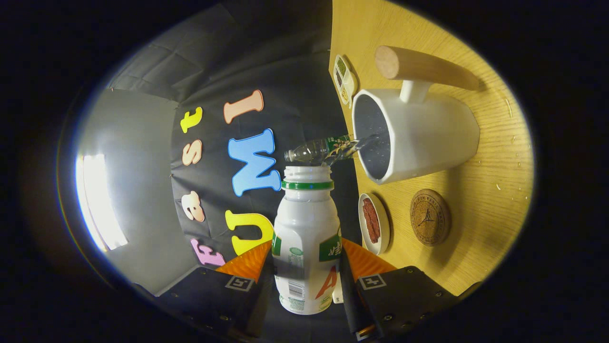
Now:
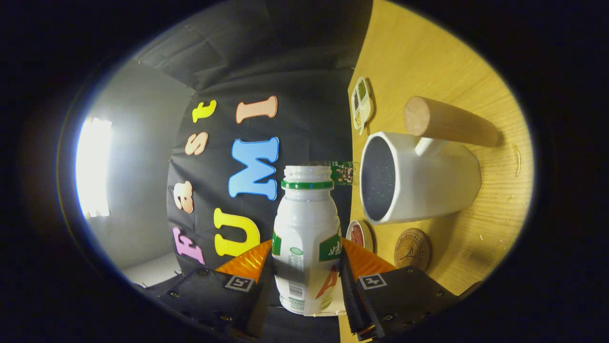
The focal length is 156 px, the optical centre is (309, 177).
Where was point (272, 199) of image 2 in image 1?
[278, 190]
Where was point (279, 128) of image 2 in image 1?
[270, 119]
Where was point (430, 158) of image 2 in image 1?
[419, 104]
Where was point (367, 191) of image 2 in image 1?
[366, 154]
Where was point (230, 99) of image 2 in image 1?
[214, 102]
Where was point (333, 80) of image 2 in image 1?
[311, 64]
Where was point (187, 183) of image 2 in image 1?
[193, 192]
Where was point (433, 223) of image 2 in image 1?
[445, 180]
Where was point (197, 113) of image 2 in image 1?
[186, 123]
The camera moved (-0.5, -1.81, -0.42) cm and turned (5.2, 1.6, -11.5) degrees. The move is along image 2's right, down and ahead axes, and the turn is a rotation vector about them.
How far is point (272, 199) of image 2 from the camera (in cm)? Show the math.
Same point in image 1: (278, 190)
Lens distortion: small
With the camera's turn undone = (278, 190) rotated by (-5.2, -1.6, 11.5) degrees = (270, 197)
Disparity in x = 270 - 272 = -2 px, too small to triangulate
Estimated depth ≈ 75.7 cm
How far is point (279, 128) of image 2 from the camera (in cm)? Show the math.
Same point in image 1: (270, 119)
Lens distortion: too large to triangulate
Estimated depth ≈ 81.0 cm
